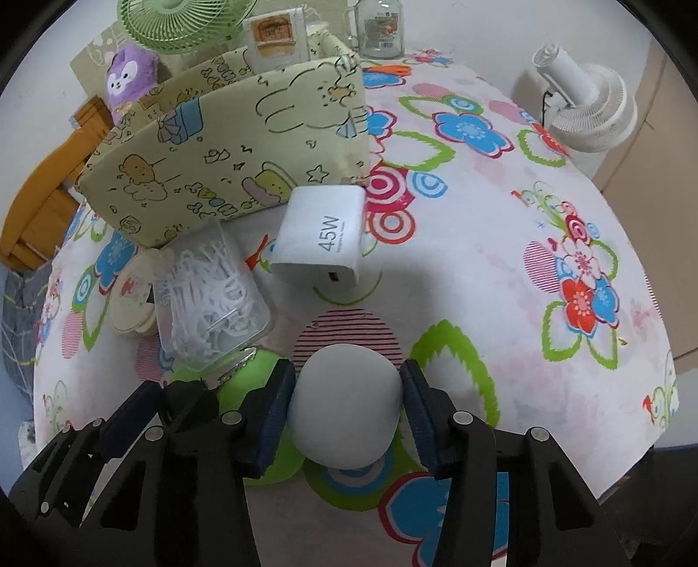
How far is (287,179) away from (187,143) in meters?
0.07

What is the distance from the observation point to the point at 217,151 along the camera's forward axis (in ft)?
0.40

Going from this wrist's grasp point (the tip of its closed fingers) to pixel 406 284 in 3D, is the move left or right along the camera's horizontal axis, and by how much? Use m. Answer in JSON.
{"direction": "right", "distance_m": 0.032}

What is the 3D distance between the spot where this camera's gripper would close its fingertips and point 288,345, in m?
0.04

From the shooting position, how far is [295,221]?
142 mm

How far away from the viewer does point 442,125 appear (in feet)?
0.68

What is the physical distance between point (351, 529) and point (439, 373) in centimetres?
9.5

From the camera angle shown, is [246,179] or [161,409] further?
[246,179]

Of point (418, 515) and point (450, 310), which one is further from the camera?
point (450, 310)

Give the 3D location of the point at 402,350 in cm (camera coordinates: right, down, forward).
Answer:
(2.8, 2.6, 13.4)

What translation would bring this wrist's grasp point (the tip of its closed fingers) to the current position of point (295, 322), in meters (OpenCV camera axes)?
(-0.030, -0.023, 0.016)

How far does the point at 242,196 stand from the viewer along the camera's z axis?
0.16 metres

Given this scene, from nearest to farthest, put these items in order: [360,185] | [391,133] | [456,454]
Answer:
1. [456,454]
2. [360,185]
3. [391,133]

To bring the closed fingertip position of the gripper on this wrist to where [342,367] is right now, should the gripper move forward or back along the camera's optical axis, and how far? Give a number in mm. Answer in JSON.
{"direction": "back", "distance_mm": 21}

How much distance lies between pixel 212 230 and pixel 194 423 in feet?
0.42

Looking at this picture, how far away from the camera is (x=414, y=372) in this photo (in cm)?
10.4

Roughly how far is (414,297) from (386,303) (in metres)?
0.02

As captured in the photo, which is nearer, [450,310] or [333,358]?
[333,358]

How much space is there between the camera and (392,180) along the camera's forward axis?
180 millimetres

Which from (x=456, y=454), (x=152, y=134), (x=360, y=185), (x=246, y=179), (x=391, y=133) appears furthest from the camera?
(x=391, y=133)

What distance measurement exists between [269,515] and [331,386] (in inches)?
3.42

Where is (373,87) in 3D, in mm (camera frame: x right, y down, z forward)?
(32, -260, 254)

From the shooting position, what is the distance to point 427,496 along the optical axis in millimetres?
102

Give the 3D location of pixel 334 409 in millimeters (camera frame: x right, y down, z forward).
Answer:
(-5, 44, 100)

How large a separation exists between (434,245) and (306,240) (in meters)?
0.08

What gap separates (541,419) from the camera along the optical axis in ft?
0.35

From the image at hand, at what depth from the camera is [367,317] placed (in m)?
0.14
